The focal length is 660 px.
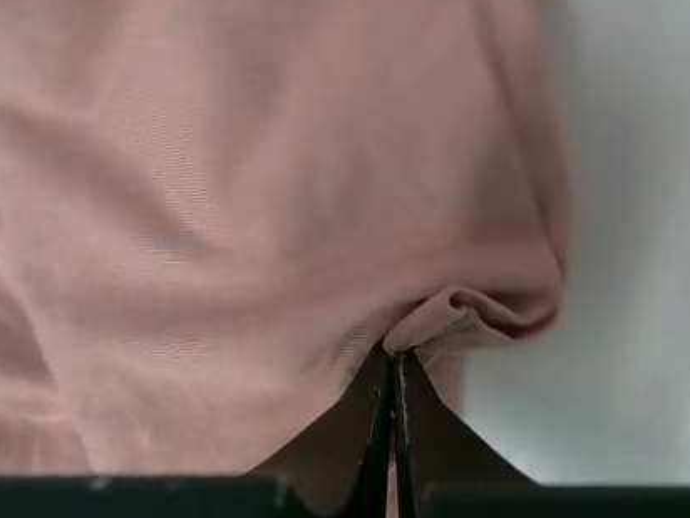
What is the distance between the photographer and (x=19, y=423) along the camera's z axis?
229 mm

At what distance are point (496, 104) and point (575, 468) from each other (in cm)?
9.1

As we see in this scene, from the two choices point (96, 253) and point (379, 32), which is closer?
point (379, 32)

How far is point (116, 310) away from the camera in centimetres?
18.3

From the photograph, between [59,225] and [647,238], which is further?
[59,225]

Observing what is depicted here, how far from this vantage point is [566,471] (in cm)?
15.9

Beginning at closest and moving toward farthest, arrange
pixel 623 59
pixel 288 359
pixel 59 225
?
pixel 623 59, pixel 288 359, pixel 59 225

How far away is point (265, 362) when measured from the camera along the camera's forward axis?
0.166 meters

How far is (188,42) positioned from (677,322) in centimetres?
13.1

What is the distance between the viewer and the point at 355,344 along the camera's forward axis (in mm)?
154

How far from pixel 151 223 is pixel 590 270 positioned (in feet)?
0.363

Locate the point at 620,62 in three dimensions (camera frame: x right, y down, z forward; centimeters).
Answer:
(6.2, -4.4, 14.2)

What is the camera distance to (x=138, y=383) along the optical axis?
187 millimetres

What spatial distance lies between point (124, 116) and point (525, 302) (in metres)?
0.109

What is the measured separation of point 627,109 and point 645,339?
0.053 metres

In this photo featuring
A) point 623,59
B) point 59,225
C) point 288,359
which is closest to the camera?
point 623,59

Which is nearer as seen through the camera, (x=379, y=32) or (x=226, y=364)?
(x=379, y=32)

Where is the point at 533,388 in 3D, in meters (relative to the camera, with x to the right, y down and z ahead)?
(0.047, 0.032, 0.159)

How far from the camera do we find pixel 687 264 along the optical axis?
141 mm

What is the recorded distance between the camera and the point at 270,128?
0.156 metres

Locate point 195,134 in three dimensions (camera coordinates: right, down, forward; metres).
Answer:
(-0.036, -0.030, 0.161)

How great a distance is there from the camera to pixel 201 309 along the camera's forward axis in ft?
0.566
